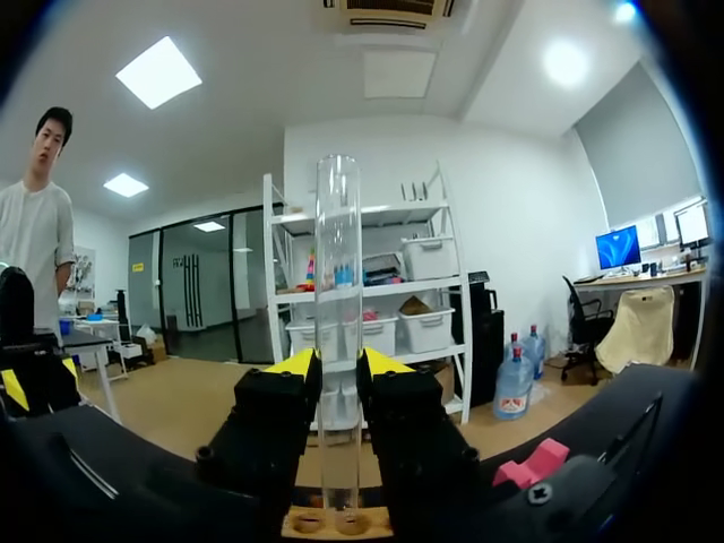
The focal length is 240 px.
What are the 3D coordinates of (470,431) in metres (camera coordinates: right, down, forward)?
(0.764, 1.043, 1.063)

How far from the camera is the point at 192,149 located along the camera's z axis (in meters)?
2.044

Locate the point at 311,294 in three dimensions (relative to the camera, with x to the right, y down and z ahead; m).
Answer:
(-0.196, 0.173, 1.324)

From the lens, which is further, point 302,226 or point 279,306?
point 302,226

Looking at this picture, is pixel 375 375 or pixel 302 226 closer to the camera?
pixel 375 375

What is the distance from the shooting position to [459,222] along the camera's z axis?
1.772 m

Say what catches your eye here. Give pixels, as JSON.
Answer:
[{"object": "test tube", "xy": [338, 339]}]

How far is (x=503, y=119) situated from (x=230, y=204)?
12.176 feet

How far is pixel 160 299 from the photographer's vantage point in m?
3.170

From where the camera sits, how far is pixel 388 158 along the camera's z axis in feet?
6.036

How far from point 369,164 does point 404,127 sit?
52.7 centimetres

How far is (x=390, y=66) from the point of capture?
4.200 ft

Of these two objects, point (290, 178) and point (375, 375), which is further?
point (290, 178)

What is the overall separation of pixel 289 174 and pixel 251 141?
776mm

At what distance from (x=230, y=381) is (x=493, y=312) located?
2.721m

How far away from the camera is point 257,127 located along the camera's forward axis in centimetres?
191.4

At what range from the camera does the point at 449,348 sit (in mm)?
1236

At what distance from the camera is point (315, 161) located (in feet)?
6.176
